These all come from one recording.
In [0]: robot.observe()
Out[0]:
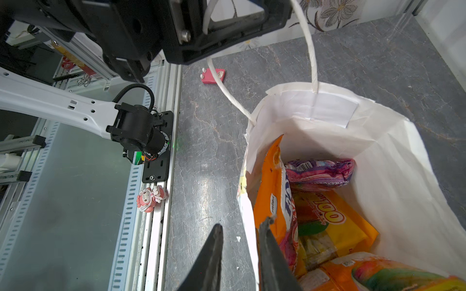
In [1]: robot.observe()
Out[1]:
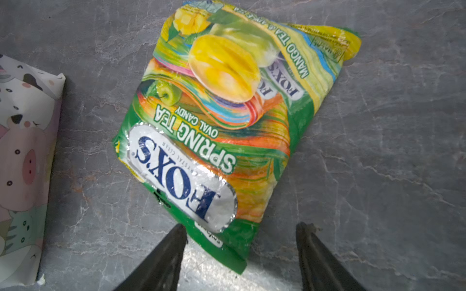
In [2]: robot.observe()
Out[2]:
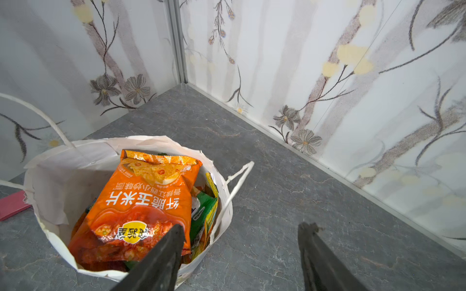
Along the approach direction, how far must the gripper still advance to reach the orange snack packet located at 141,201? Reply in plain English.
Along where the gripper points, the separation between its tips and the orange snack packet located at 141,201 is 0.091 metres.
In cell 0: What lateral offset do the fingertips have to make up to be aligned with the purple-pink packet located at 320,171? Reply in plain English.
The left-right offset of the purple-pink packet located at 320,171 with respect to the end effector is 0.127 metres right.
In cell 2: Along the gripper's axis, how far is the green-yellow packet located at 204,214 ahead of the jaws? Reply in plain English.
The forward distance from the fingertips along the gripper's axis to the green-yellow packet located at 204,214 is 0.110 metres.
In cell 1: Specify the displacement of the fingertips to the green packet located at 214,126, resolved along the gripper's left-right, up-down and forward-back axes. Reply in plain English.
I can touch the green packet located at 214,126 with my fingertips by moving 0.013 metres left, 0.050 metres up and 0.030 metres forward.
